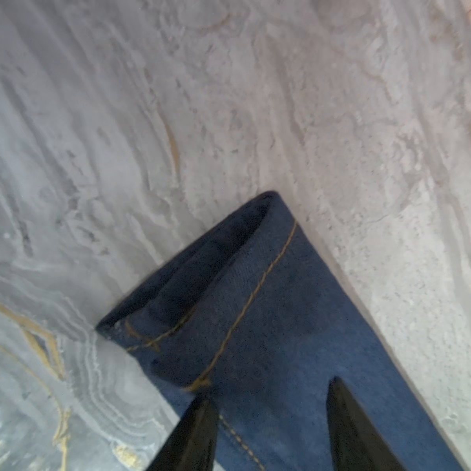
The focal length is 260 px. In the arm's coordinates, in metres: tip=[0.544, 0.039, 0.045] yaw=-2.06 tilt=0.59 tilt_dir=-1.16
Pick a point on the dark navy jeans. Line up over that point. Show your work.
Dark navy jeans: at (242, 326)
Spot straight below the gripper: (249, 368)
Gap right in the image ~ -0.004 m
Gap up in the image ~ 0.017 m
Image right, in the arm's axes = (cos(yaw), sin(yaw)) = (cos(-2.06), sin(-2.06)) = (-0.470, -0.883)
Image up, in the arm's axes = (-sin(yaw), cos(yaw)) = (0.883, -0.470)
Move = gap right * image right + gap up * image up = -0.004 * (-0.470, -0.883) + 0.017 * (0.883, -0.470) = (0.017, -0.004) m
Target = tip + move = (0.544, 0.039) + (0.017, -0.004) = (0.561, 0.035) m
Distance to move = sqrt(0.017**2 + (-0.004)**2) = 0.017 m
Lined up before the move (within 0.02 m)? 0.017 < 0.02, so yes
